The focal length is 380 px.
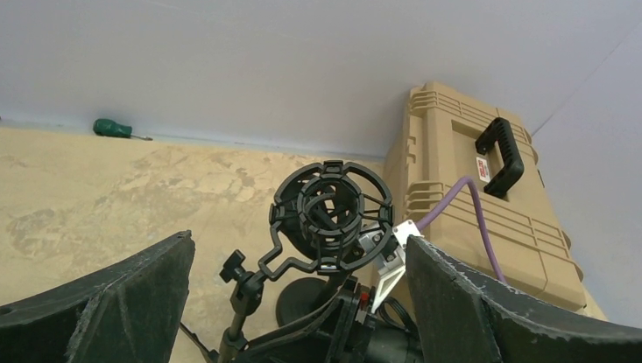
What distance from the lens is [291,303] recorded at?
1.770 feet

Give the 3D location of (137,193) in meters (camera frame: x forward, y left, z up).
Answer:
(0.595, 0.291, -0.019)

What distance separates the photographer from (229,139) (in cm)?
75.5

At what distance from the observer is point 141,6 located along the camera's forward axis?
0.54 metres

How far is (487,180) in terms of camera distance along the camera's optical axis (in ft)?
1.91

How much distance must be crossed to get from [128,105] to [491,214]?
613mm

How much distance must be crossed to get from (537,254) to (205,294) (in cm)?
44.0

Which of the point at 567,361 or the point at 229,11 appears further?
the point at 229,11

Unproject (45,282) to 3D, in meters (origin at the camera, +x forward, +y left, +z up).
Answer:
(0.465, 0.344, -0.127)

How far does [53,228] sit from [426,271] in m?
0.56

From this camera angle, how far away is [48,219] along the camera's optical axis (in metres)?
0.52

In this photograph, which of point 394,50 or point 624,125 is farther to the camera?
point 624,125

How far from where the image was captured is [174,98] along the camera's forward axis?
667 mm

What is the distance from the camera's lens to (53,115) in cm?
63.9

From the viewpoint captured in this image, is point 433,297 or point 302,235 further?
point 302,235

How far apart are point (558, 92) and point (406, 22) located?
459 millimetres

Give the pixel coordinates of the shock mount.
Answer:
(379,204)

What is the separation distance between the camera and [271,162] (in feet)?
2.44

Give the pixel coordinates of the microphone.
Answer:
(327,214)
